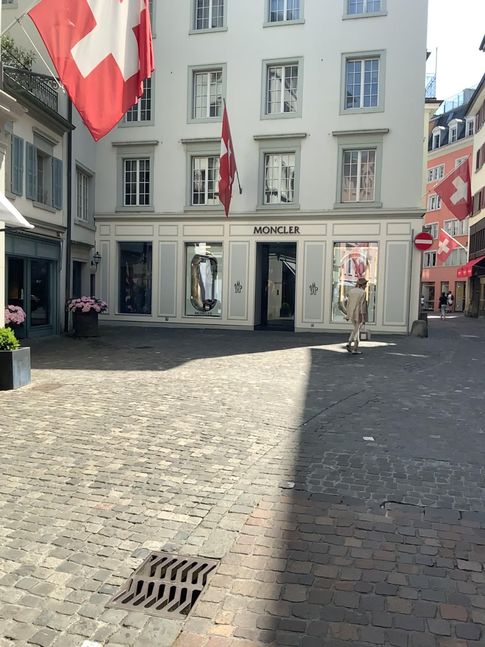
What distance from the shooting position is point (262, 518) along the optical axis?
326cm

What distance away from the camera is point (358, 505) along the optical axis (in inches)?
136

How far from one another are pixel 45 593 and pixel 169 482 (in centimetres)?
142

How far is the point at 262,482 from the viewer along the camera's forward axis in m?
3.84

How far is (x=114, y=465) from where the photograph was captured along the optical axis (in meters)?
4.12

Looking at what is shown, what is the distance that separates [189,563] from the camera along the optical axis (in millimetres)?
2762

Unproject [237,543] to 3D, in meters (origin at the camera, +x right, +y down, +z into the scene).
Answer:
(-0.03, 1.21, 2.96)

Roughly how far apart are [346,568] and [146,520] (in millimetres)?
1221

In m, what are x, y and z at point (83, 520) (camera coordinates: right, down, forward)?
(-0.94, 1.17, 3.18)

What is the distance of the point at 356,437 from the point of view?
16.2ft

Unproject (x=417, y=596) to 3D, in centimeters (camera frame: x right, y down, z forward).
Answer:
(78, 123, 242)

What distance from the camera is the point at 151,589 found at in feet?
8.40

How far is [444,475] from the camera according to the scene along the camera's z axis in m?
3.93

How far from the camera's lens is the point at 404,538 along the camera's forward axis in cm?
299
